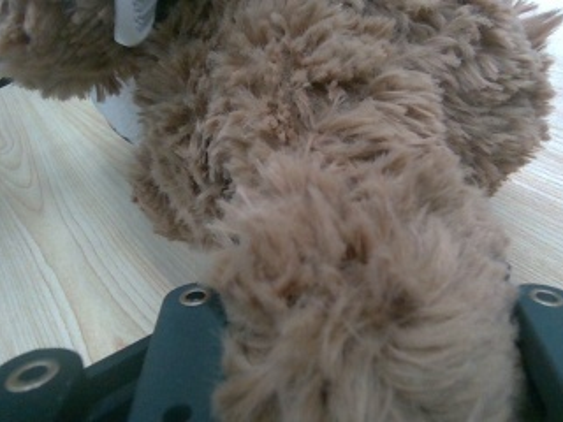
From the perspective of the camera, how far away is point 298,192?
0.078 metres

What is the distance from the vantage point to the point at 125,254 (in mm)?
218

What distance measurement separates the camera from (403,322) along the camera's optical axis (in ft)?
0.208

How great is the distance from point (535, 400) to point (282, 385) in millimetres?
41

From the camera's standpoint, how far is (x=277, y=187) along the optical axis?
0.080 m

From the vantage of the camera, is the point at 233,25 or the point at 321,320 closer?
the point at 321,320

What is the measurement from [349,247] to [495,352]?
0.100 feet

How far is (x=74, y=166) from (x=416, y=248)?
29.8 centimetres

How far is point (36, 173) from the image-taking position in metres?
0.311

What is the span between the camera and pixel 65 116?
37.2 centimetres

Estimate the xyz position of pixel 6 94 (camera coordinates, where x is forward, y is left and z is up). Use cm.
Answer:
(46.3, 31.3, 13.4)

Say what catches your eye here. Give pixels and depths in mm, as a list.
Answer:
- brown plush toy [356,176]: 78 mm

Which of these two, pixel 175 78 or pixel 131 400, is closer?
pixel 131 400

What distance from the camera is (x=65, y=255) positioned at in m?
0.231

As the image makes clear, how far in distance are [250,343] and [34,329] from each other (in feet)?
0.584

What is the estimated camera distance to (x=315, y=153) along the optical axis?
8.3cm

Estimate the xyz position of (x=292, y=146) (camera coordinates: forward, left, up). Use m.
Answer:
(0.086, -0.003, 0.014)

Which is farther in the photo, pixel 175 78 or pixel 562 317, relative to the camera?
pixel 175 78
